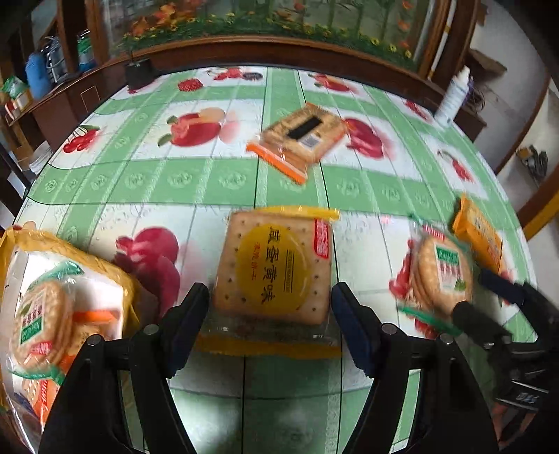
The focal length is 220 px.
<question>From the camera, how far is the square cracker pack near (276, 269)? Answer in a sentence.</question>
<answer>Looking through the camera, the square cracker pack near (276, 269) is about 11.2 cm away.</answer>
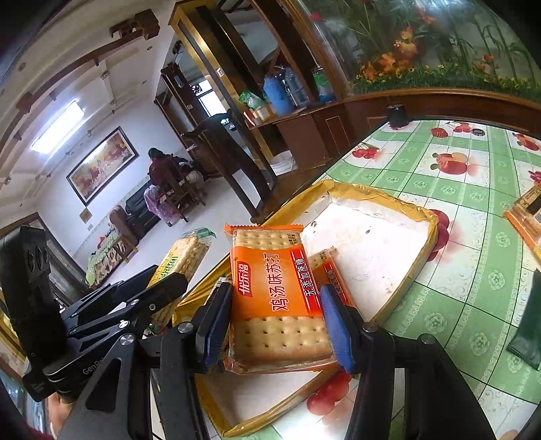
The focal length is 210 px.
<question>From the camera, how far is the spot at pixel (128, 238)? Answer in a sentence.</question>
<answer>Looking through the camera, the spot at pixel (128, 238) is about 350.2 cm away.</answer>
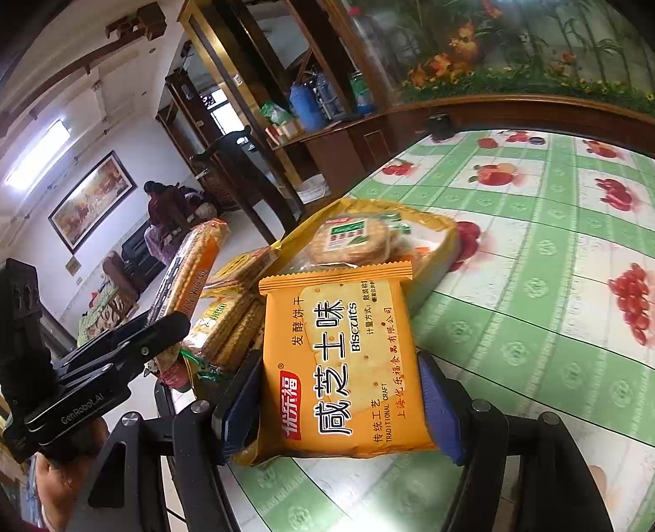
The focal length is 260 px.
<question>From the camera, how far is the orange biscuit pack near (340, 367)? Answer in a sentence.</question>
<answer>Looking through the camera, the orange biscuit pack near (340, 367) is about 9.8 cm away.</answer>
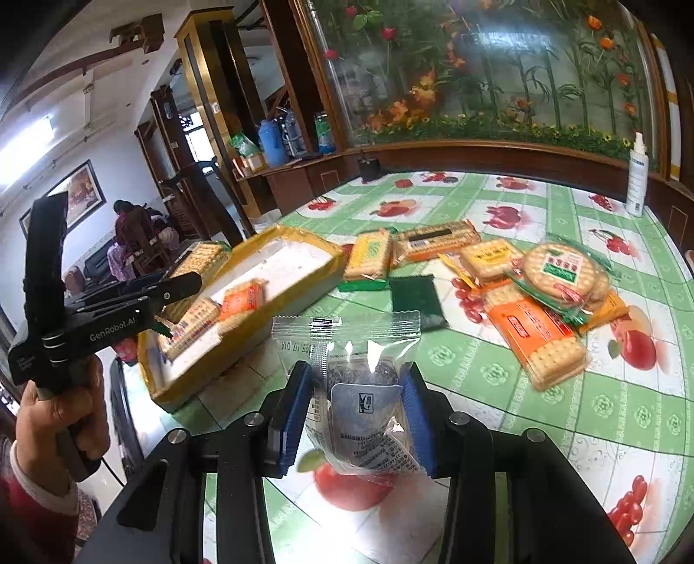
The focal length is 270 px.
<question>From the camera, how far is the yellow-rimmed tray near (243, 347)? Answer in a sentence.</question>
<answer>Looking through the camera, the yellow-rimmed tray near (243, 347) is about 26.4 cm away.</answer>
